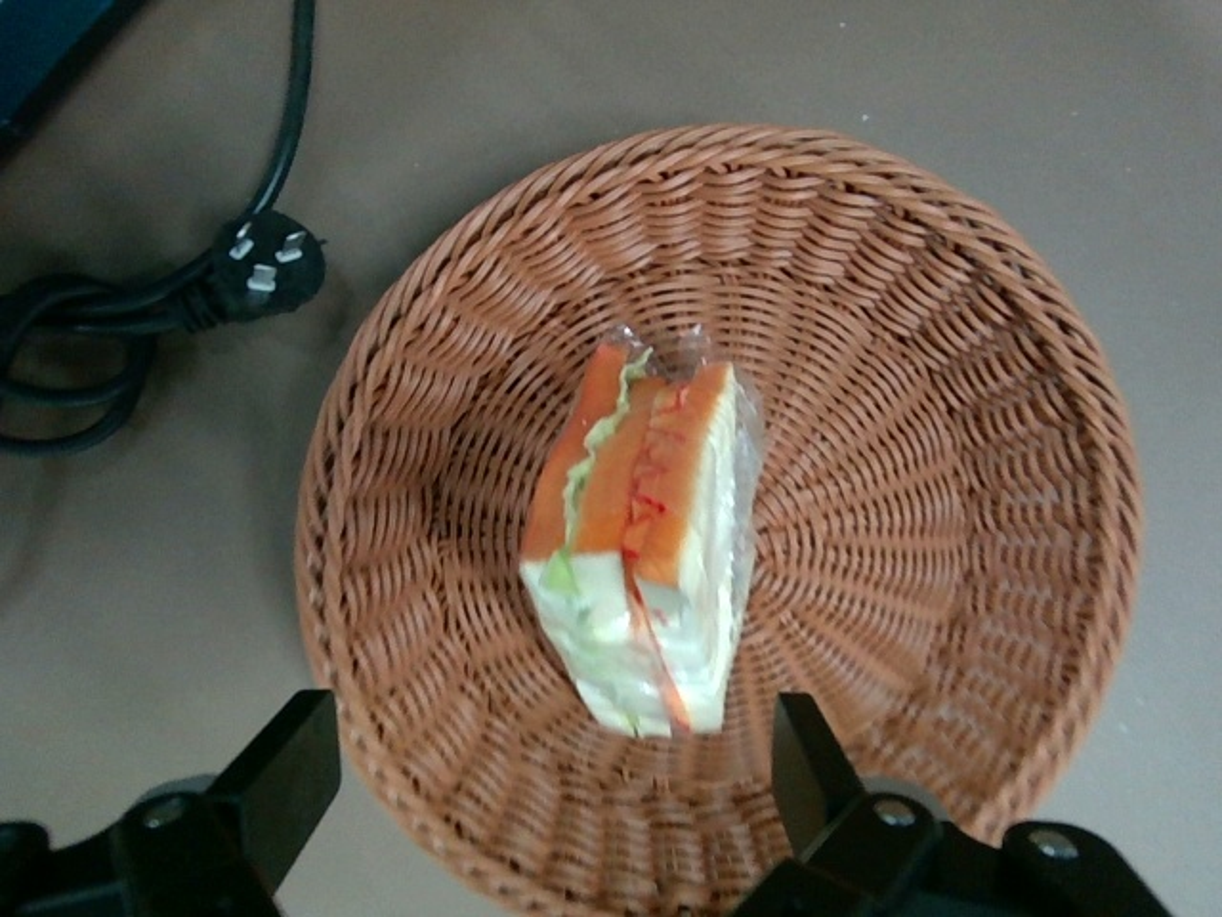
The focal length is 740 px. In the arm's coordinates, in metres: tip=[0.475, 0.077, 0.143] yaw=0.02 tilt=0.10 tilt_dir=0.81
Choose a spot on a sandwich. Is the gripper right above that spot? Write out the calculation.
Sandwich: at (631, 539)
Spot straight below the gripper: (560, 643)
Error right in the image ~ 0.017 m
Error up in the image ~ 0.034 m
Image right, in the arm's axes = (cos(yaw), sin(yaw)) = (cos(0.02), sin(0.02)) = (1.000, 0.020)
Image up, in the arm's axes = (-sin(yaw), cos(yaw)) = (-0.020, 1.000)
Move = error right * image right + error up * image up = 0.017 * (1.000, 0.020) + 0.034 * (-0.020, 1.000) = (0.016, 0.034) m
Target = tip + move = (0.475, 0.077) + (0.016, 0.034) = (0.491, 0.111) m
Length of the move = sqrt(0.016**2 + 0.034**2) = 0.038 m
Lined up (within 0.02 m)? 0.038 >= 0.02, so no
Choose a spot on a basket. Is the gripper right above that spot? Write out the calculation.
Basket: at (948, 514)
Spot straight below the gripper: (560, 643)
Error right in the image ~ 0.156 m
Error up in the image ~ 0.020 m
Image right, in the arm's axes = (cos(yaw), sin(yaw)) = (cos(0.02), sin(0.02)) = (1.000, 0.020)
Image up, in the arm's axes = (-sin(yaw), cos(yaw)) = (-0.020, 1.000)
Move = error right * image right + error up * image up = 0.156 * (1.000, 0.020) + 0.020 * (-0.020, 1.000) = (0.156, 0.023) m
Target = tip + move = (0.475, 0.077) + (0.156, 0.023) = (0.631, 0.100) m
Length of the move = sqrt(0.156**2 + 0.023**2) = 0.158 m
Lined up (within 0.02 m)? 0.158 >= 0.02, so no
